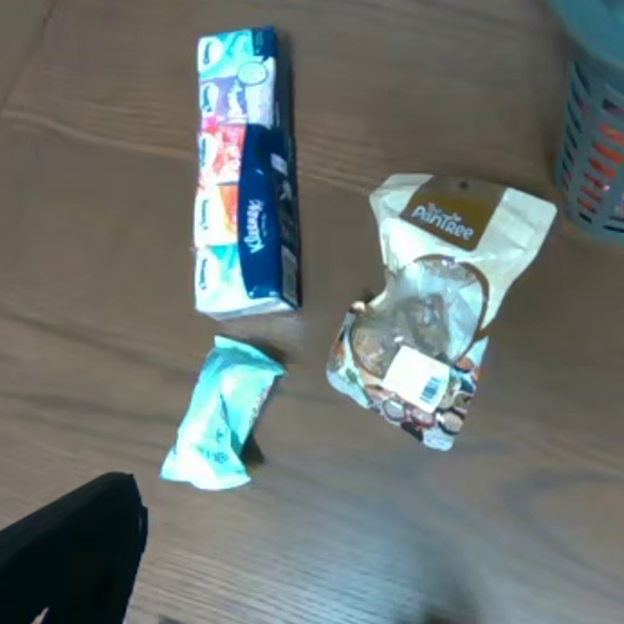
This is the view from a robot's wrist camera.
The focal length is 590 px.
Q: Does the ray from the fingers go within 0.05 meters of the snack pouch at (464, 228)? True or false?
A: False
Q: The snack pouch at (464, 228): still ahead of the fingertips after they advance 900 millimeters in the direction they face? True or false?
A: False
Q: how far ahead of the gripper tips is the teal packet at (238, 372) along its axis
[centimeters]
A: Still 31.7 centimeters.
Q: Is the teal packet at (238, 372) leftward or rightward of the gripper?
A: Left, judging by the image.
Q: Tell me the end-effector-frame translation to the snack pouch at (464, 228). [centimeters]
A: You'd move 5.6 centimeters right, 8.3 centimeters down and 37.7 centimeters forward.
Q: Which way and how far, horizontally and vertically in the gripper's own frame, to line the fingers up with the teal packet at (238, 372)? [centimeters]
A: The alignment correction needed for the teal packet at (238, 372) in the end effector's frame is 12.2 centimeters left and 18.1 centimeters down.
